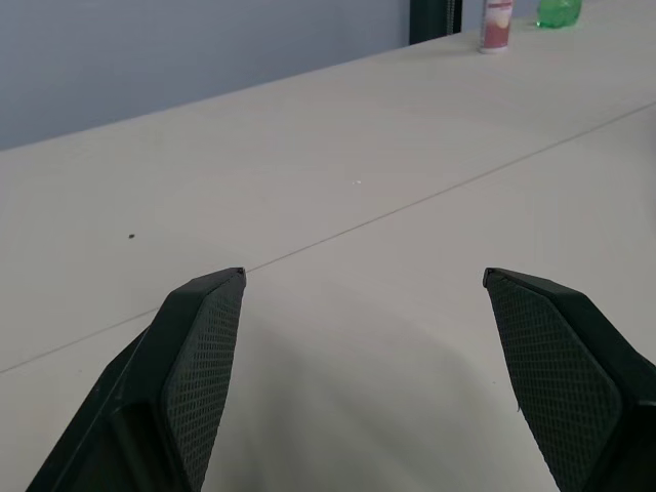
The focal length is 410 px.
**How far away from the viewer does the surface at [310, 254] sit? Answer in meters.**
0.237m

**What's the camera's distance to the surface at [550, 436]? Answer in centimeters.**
7.3cm

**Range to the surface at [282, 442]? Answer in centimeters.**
13.6cm

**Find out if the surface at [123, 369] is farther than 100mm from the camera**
no

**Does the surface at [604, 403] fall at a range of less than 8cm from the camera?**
yes

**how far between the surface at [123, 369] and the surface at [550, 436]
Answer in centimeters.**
7.5cm

